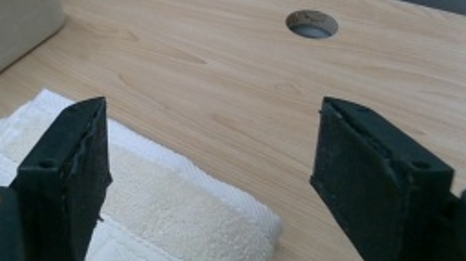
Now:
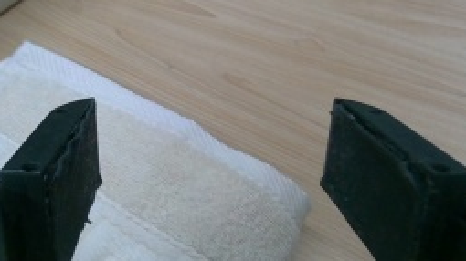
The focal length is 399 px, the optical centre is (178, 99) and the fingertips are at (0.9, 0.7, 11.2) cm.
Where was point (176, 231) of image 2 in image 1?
[170, 247]
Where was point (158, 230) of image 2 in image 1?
[155, 247]
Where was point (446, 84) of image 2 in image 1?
[403, 123]
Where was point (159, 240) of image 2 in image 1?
[157, 254]
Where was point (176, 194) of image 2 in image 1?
[170, 217]
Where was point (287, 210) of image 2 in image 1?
[262, 231]
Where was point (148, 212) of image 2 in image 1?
[148, 232]
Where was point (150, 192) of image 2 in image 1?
[150, 216]
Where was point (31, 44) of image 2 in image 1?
[48, 90]
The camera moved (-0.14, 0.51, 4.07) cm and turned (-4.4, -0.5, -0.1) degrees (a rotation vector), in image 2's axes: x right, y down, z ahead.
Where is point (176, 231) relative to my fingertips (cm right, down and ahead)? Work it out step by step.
Same point in image 1: (170, 247)
Lens distortion: small
Corrected for the turn = (170, 247) rotated by (4.4, 0.5, 0.1) degrees = (173, 213)
Shift in y = 213 - 231 = -18 px
Pixels from centre = 213 - 99 = 114 px
Depth = (focal length × move down - pixels from centre × move ahead) / shift = (399 × 0.51 - 114 × 4.07) / (-18) = (203.49 - 463.98) / (-18) = -260.49 / (-18) = 14.5 cm
Right of the camera = (x - centre x) × depth / focal length = (176 - 178) × 14.5 / 399 = -0.1 cm
Down from the camera = (y - centre y) × depth / focal length = (231 - 99) × 14.5 / 399 = 4.8 cm
Offset = (right, down, depth) - fingertips = (-0.1, 4.8, 14.5) - (0.9, 0.7, 11.2) = (-1.0, 4.1, 3.3) cm
Between the fingers? no
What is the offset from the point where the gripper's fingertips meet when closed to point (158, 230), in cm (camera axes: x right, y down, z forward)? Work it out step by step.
Same point in image 1: (155, 247)
Lens distortion: small
Corrected for the turn = (155, 247) rotated by (4.4, 0.5, 0.1) degrees = (159, 213)
Shift in y = 213 - 230 = -17 px
Pixels from centre = 213 - 99 = 114 px
Depth = (focal length × move down - pixels from centre × move ahead) / shift = (399 × 0.51 - 114 × 4.07) / (-17) = (203.49 - 463.98) / (-17) = -260.49 / (-17) = 15.3 cm
Right of the camera = (x - centre x) × depth / focal length = (158 - 178) × 15.3 / 399 = -0.8 cm
Down from the camera = (y - centre y) × depth / focal length = (230 - 99) × 15.3 / 399 = 5.0 cm
Offset = (right, down, depth) - fingertips = (-0.8, 5.0, 15.3) - (0.9, 0.7, 11.2) = (-1.7, 4.3, 4.1) cm
Between the fingers? no
